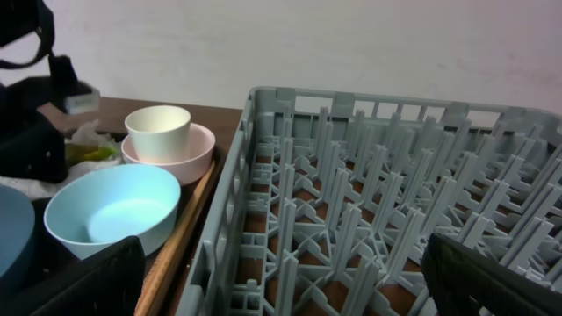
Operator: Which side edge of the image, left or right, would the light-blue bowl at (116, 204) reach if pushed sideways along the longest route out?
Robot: right
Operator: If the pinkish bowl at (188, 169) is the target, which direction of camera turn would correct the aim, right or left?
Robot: left
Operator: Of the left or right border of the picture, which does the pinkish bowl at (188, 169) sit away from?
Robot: right
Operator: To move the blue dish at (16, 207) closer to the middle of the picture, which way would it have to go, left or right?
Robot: right
